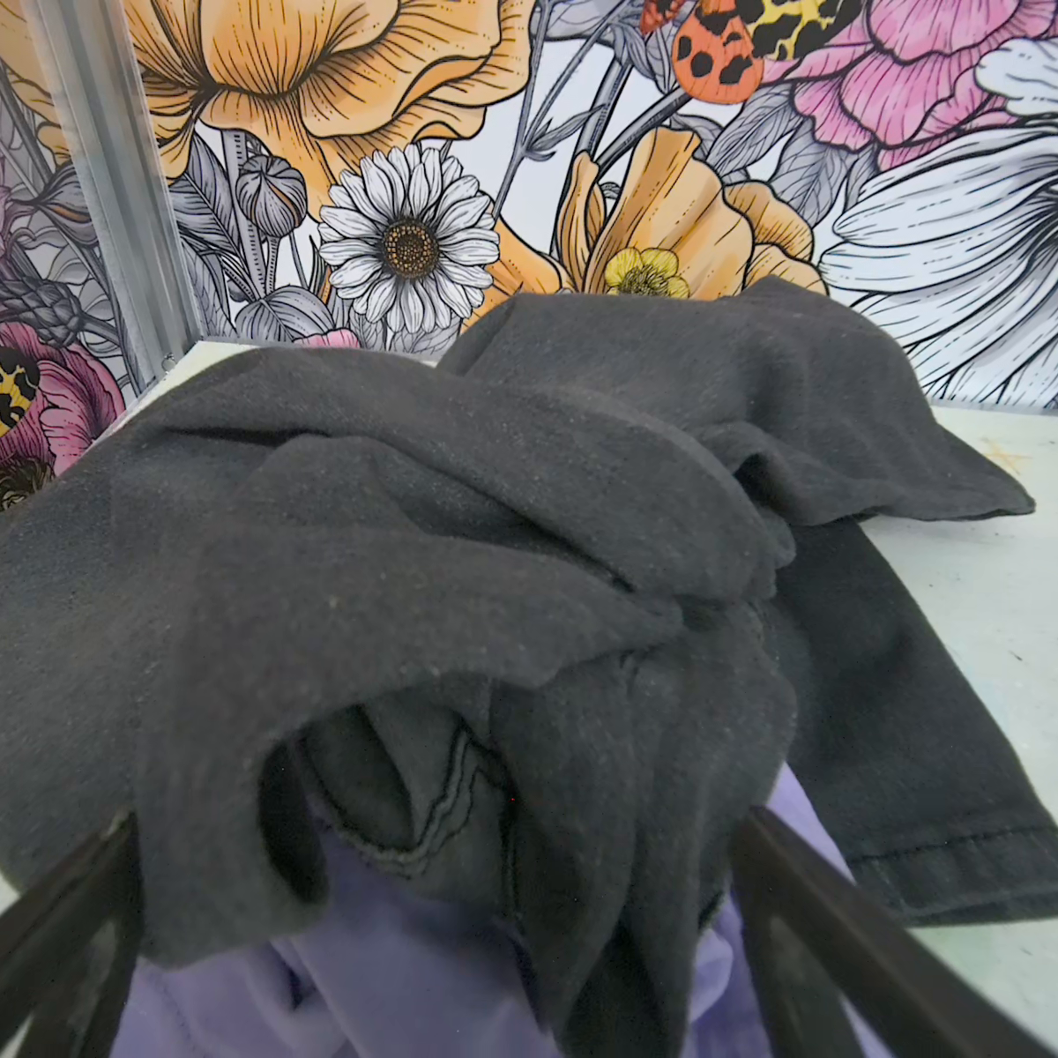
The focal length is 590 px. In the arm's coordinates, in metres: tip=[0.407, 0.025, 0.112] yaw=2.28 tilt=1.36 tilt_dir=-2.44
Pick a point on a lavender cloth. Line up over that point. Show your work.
Lavender cloth: pixel (398, 971)
Going straight down, the gripper lands at: (436, 946)
Error right in the picture: about -0.008 m
Error up in the picture: about -0.003 m
Picture right, in the arm's axes = (cos(yaw), sin(yaw)) = (cos(2.28), sin(2.28)) = (-0.651, 0.759)
Picture up, in the arm's axes = (-sin(yaw), cos(yaw)) = (-0.759, -0.651)
Move = error right * picture right + error up * picture up = -0.008 * (-0.651, 0.759) + (-0.003) * (-0.759, -0.651) = (0.007, -0.004) m
Goal = tip + move = (0.407, 0.025) + (0.007, -0.004) = (0.414, 0.021) m
Distance to move = sqrt(0.007^2 + (-0.004)^2) = 0.008 m
Lined up already (within 0.02 m)? 0.008 < 0.02, so yes
